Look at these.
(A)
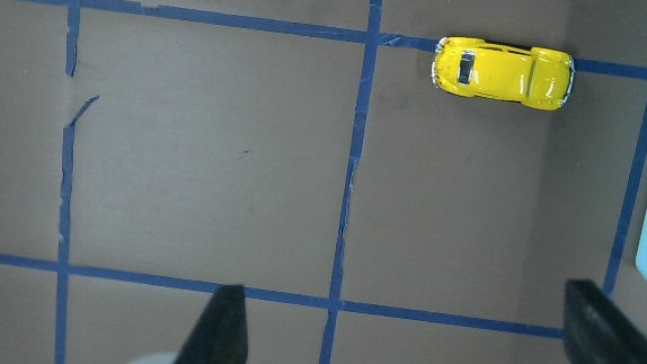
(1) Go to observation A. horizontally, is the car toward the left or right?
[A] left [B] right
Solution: [B]
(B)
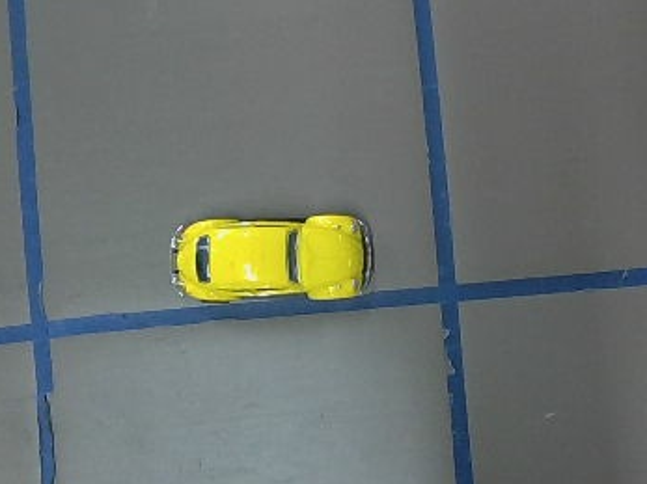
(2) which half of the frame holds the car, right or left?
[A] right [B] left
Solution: [B]
